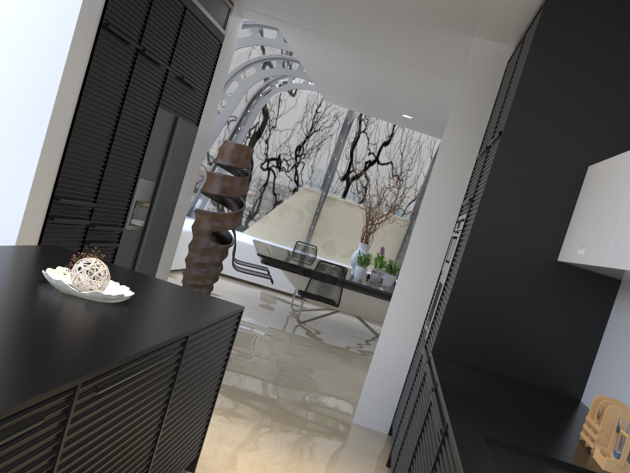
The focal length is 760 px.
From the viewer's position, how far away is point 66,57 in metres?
4.25

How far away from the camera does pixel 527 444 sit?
2542mm

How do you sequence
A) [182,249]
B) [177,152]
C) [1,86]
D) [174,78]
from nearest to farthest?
[1,86], [174,78], [177,152], [182,249]

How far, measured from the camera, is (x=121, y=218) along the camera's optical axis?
18.6 ft

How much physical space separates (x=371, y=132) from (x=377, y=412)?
7101 mm

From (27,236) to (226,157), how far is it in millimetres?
3382

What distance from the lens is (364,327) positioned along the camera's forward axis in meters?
11.1

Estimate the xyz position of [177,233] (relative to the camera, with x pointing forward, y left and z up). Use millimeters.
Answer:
(7074, 1275, 31)

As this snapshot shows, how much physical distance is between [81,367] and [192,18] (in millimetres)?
4478

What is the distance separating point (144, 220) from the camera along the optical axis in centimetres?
609

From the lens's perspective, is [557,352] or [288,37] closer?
[557,352]

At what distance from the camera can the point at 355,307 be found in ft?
30.7

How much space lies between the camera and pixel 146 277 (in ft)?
11.9

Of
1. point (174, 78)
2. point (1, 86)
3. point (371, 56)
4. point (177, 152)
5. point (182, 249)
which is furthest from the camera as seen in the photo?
point (182, 249)

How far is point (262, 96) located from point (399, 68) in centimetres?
487

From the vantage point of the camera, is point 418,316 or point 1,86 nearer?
point 1,86

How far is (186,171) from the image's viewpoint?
22.3 ft

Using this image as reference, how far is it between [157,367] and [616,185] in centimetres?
211

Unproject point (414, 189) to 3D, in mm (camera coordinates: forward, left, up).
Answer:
(12358, -1598, 758)

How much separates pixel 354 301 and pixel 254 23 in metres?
3.44

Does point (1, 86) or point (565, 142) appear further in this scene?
point (1, 86)

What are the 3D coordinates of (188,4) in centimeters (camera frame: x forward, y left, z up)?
(569, 94, 170)

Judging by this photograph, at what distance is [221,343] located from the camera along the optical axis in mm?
3412
